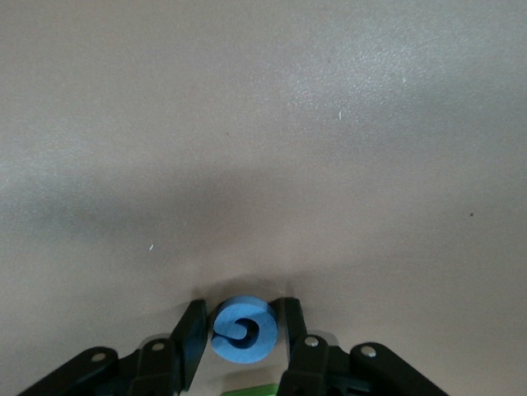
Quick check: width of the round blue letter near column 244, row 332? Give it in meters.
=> 0.031
